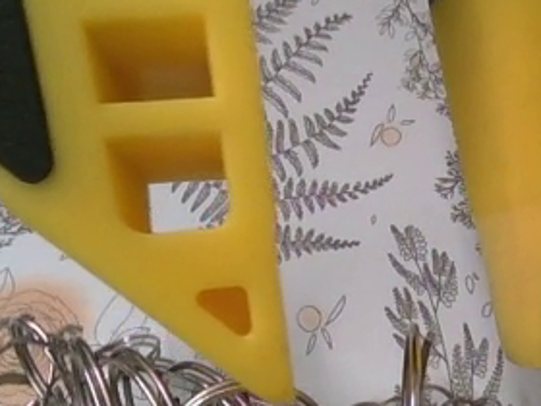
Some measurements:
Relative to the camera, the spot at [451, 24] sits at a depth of 11.3 cm.
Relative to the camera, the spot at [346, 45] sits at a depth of 29.0 cm.
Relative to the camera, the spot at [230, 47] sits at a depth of 7.2 cm.
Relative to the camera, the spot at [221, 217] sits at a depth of 26.4 cm.
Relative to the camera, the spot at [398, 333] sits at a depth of 24.0 cm.
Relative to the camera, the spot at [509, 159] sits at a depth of 9.1 cm.
